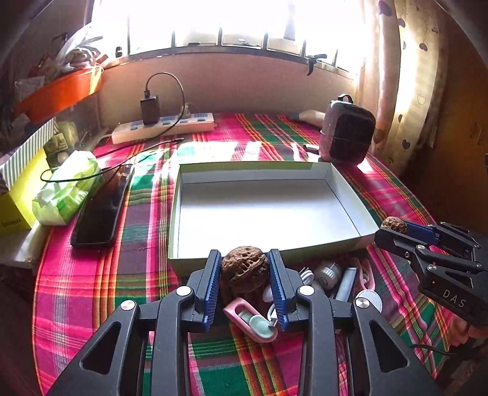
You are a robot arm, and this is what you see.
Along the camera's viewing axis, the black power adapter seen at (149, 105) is 13.4 inches out.
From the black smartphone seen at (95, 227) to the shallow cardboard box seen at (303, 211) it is 11.0 inches.
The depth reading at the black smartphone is 7.3 inches.
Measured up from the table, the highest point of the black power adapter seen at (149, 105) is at 3.7 inches.
